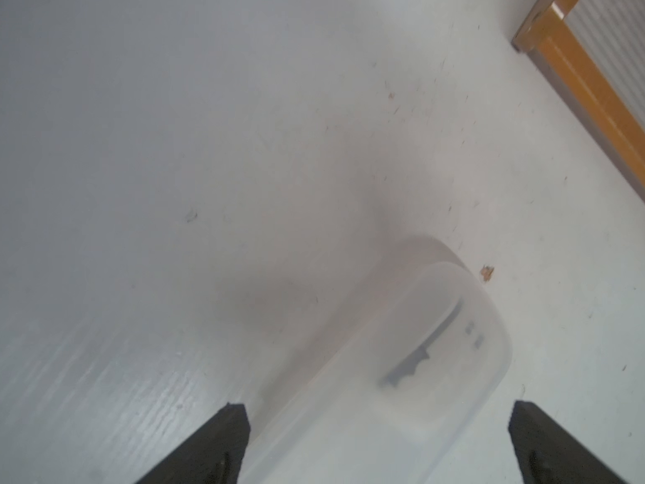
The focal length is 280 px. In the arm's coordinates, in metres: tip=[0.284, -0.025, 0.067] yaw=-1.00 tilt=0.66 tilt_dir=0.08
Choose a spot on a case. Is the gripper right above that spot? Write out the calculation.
Case: pixel (396, 373)
Where the gripper would land: (327, 364)
Gap right in the image ≈ 0.039 m
Gap up in the image ≈ -0.007 m
Image right, in the arm's axes = (cos(yaw), sin(yaw)) = (cos(-1.00), sin(-1.00)) = (0.540, -0.841)
Image up, in the arm's axes = (-sin(yaw), cos(yaw)) = (0.841, 0.540)
Move = gap right × image right + gap up × image up = 0.039 × (0.540, -0.841) + (-0.007) × (0.841, 0.540) = (0.015, -0.037) m
New position = tip + move = (0.284, -0.025) + (0.015, -0.037) = (0.299, -0.062) m
Distance to move = √(0.015² + (-0.037)²) = 0.040 m
Lined up (within 0.02 m)? 0.040 ≥ 0.02, so no
